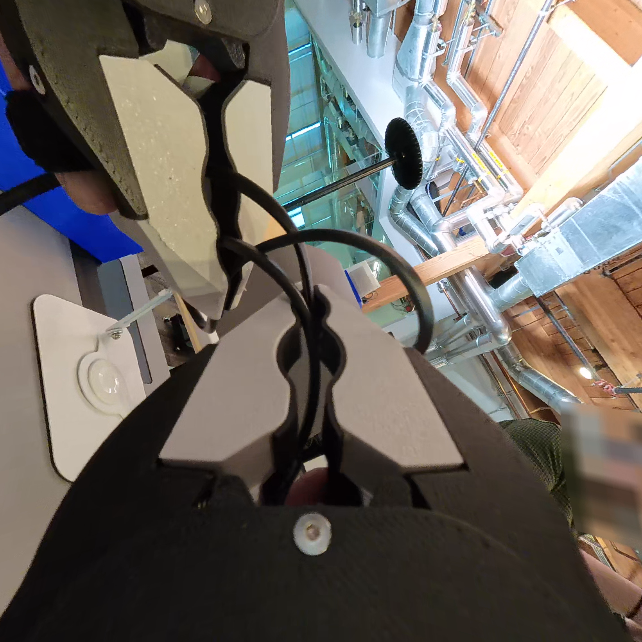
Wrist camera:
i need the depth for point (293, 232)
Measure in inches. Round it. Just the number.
5
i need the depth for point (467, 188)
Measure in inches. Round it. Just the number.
150
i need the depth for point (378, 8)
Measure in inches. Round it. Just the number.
117
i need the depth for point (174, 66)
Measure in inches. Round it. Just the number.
4
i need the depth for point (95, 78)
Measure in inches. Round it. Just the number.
3
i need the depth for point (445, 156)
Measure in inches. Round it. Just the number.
143
